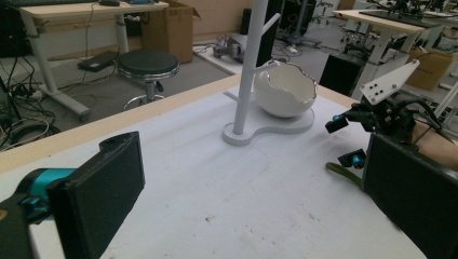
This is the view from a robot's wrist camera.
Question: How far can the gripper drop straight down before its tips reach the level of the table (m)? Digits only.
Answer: 0.205

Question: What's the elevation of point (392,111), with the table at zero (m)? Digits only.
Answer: 0.121

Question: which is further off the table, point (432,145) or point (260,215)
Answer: point (432,145)

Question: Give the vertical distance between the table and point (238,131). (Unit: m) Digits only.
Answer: 0.021

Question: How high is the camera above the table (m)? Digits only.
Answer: 0.276

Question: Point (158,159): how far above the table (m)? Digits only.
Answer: 0.000

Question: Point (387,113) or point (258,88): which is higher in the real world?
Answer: point (387,113)

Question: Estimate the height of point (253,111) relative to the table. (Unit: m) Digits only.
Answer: 0.018

